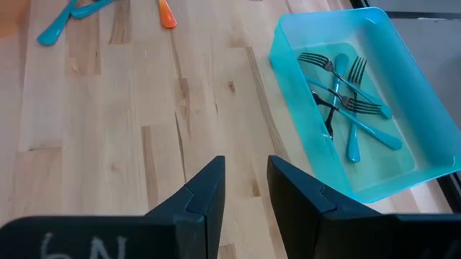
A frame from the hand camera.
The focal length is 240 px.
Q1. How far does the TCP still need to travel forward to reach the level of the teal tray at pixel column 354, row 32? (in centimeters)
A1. Approx. 33.0 cm.

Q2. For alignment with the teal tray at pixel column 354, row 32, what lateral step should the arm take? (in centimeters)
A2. Roughly 20.3 cm right for the teal tray at pixel column 354, row 32.

